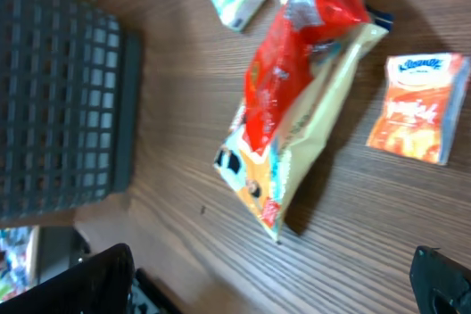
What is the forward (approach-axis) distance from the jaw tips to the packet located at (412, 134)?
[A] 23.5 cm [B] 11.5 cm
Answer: [B]
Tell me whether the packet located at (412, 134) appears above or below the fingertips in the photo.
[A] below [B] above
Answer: [B]
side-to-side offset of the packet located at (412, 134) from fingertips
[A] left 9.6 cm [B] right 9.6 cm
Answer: [B]
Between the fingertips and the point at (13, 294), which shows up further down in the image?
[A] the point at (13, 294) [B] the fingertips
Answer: [A]
